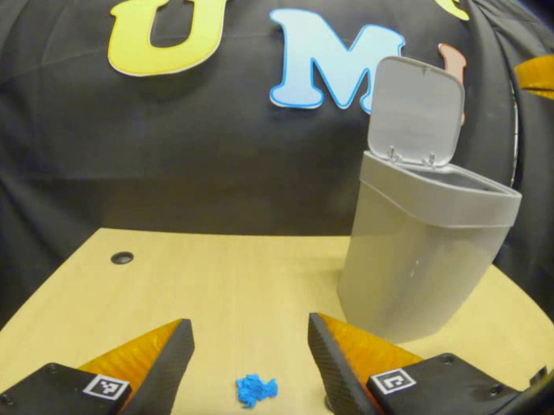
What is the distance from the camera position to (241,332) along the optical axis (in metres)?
0.362

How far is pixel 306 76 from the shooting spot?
1.802 ft

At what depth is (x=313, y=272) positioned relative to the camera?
556 millimetres

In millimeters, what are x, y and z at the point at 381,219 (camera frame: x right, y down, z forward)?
(162, 21, 368)

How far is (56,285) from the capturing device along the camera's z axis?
0.358 m

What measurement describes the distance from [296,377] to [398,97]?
527 millimetres

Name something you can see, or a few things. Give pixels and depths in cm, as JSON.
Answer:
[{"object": "crumpled paper", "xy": [256, 390], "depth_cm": 24.8}, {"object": "bench", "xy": [230, 282], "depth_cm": 49.2}, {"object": "garbage bin", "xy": [424, 246], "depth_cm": 27.9}]

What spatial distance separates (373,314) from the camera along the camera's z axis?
34.7cm

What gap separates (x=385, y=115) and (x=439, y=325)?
44.0 centimetres

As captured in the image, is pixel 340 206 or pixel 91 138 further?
pixel 340 206

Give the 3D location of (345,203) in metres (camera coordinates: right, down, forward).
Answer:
(0.204, -0.015, 0.728)

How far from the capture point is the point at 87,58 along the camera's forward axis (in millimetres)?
424

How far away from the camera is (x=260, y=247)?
0.644 m

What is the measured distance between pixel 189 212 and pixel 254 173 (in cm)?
21.4

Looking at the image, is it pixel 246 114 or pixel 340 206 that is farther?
pixel 340 206

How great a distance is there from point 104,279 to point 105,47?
67.4 centimetres

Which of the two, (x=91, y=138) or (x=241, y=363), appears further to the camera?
(x=91, y=138)

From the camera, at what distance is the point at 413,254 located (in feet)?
0.950
